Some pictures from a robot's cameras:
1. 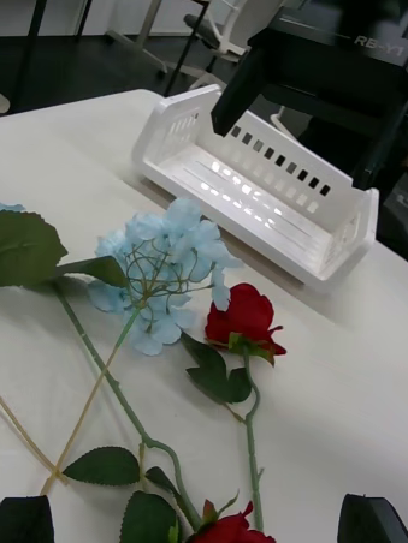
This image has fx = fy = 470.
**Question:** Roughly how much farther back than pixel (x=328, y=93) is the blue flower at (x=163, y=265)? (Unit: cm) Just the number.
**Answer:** 13.4

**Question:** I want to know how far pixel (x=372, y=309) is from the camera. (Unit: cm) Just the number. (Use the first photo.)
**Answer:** 77.7

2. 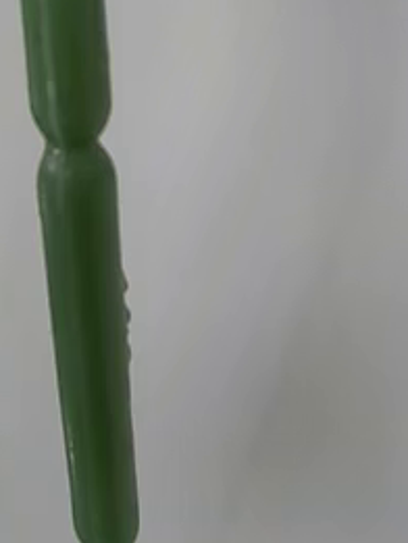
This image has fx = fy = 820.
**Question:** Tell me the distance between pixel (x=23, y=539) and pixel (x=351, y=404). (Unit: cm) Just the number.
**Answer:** 21.4

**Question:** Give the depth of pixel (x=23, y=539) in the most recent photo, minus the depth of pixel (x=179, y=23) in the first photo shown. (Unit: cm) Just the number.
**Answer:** -376.8

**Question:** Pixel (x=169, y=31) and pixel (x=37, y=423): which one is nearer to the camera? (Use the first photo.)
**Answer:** pixel (x=37, y=423)

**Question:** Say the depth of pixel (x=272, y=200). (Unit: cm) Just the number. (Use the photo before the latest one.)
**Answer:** 89.8

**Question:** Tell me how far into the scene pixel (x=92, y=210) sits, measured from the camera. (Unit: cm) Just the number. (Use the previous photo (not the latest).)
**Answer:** 61.2

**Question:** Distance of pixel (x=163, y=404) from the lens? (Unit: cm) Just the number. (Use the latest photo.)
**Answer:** 33.9

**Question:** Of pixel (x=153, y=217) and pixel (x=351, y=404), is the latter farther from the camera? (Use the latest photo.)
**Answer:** no

